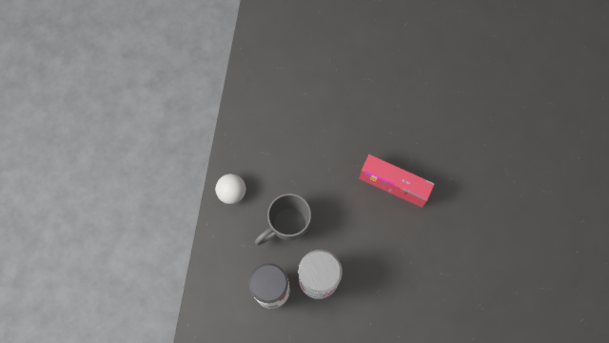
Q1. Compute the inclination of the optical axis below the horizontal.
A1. 73 degrees

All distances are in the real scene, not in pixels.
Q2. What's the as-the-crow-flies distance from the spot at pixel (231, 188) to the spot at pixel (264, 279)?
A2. 0.199 meters

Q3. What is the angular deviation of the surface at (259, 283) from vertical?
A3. 90 degrees

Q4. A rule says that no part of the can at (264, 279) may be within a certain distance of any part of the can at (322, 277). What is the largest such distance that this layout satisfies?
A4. 0.019 meters

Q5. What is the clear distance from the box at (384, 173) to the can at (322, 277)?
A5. 0.172 meters

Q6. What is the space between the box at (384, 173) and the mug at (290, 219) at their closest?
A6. 0.122 meters

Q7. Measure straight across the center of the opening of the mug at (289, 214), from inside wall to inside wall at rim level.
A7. 0.073 meters

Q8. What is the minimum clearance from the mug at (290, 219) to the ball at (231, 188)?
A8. 0.061 meters

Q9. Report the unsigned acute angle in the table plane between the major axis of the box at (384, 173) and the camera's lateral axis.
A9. 26 degrees

